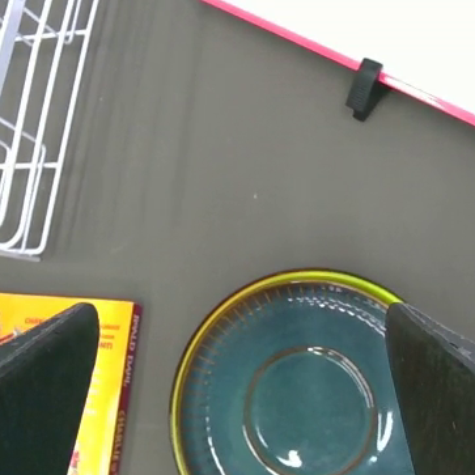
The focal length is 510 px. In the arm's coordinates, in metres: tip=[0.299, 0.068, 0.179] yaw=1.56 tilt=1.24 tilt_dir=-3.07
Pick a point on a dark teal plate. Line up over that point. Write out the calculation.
Dark teal plate: at (289, 440)
Going straight down, the gripper lands at: (303, 370)
Offset right in the picture ≈ -0.009 m
Offset up in the picture ≈ -0.035 m
Picture right, in the arm's axes = (cos(yaw), sin(yaw)) = (cos(1.56), sin(1.56)) = (0.011, 1.000)
Picture up, in the arm's axes = (-sin(yaw), cos(yaw)) = (-1.000, 0.011)
Move = offset right × picture right + offset up × picture up = -0.009 × (0.011, 1.000) + (-0.035) × (-1.000, 0.011) = (0.035, -0.009) m
Goal = tip + move = (0.299, 0.068) + (0.035, -0.009) = (0.334, 0.059) m
Length of the move = √(0.035² + (-0.009)²) = 0.036 m
Lined up already (within 0.02 m)? 0.036 ≥ 0.02, so no
